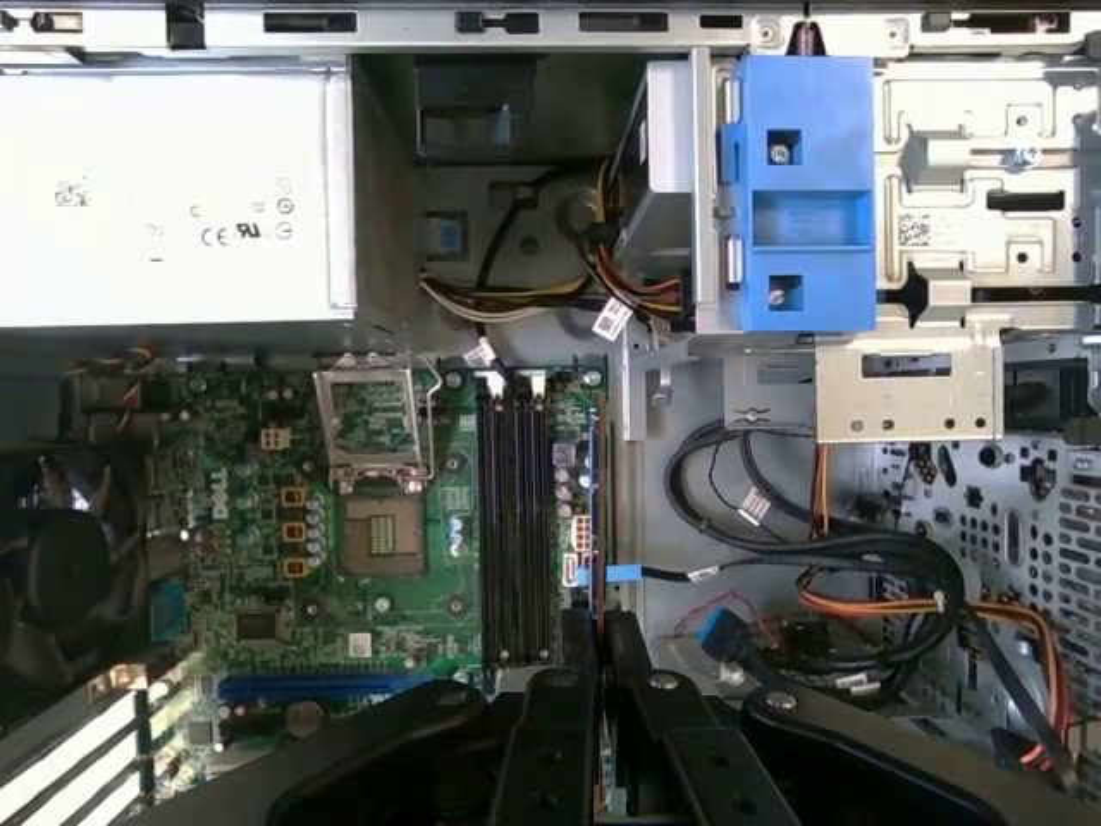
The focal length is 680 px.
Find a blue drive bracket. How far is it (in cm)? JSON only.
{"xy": [797, 159], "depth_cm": 20.3}
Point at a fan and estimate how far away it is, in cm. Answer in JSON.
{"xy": [74, 572], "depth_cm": 25.5}
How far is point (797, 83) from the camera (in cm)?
20.0
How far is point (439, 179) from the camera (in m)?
0.359
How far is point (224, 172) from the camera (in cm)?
20.7
